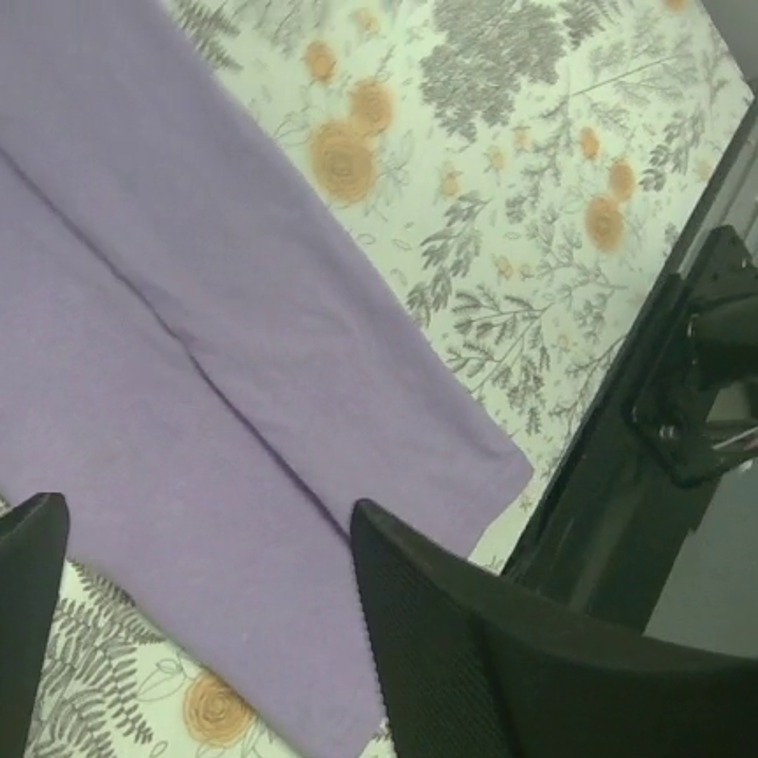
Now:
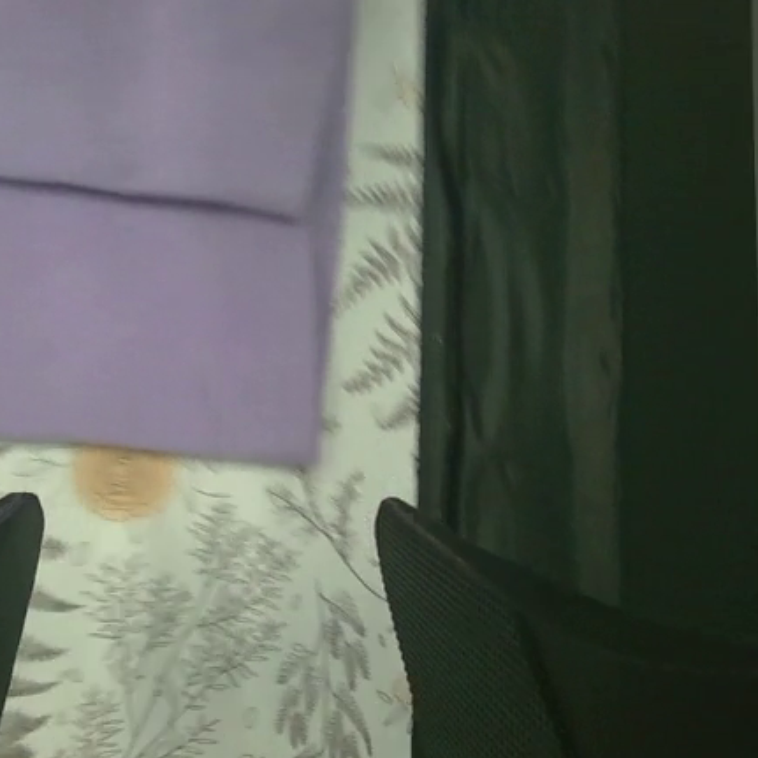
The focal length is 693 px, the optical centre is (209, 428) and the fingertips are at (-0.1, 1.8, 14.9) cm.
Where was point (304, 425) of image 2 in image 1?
[352, 750]
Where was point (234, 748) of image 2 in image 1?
out of view
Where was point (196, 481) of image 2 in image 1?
[256, 740]
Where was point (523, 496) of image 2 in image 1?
out of view
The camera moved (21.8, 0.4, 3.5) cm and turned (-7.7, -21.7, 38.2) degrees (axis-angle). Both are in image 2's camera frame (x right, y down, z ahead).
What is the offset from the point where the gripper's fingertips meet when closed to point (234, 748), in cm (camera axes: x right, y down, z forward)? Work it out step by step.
In image 1: out of view, so can't triangulate
Estimated depth ≈ 26.1 cm
Right of the camera ≈ 1.0 cm
Down from the camera ≈ 12.2 cm
Offset = (right, down, depth) − fingertips = (1.0, 12.2, 26.1) − (-0.1, 1.8, 14.9) = (1.1, 10.4, 11.2) cm
Would the fingertips close on that exact spot? no
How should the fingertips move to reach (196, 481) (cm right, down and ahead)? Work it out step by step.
In image 1: (256, 740)
Lens distortion: small
With the camera's turn undone = (256, 740) rotated by (7.7, 21.7, -38.2) degrees = (695, 483)
Disparity in x = 695 − 196 = 499 px
Pixels from centre = 695 − 209 = 486 px
Depth = (focal length × move right − pixels from centre × move ahead) ÷ disparity = (693 × 21.8 − 486 × 3.5) ÷ 499 = (15107.4 − 1701) ÷ 499 = 13406.4 ÷ 499 = 26.9 cm
Right of the camera = (x − centre x) × depth ÷ focal length = (196 − 209) × 26.9 ÷ 693 = -0.5 cm
Down from the camera = (y − centre y) × depth ÷ focal length = (481 − 428) × 26.9 ÷ 693 = 2.1 cm
Offset = (right, down, depth) − fingertips = (-0.5, 2.1, 26.9) − (-0.1, 1.8, 14.9) = (-0.4, 0.3, 12.0) cm
Would the fingertips close on that exact spot? no
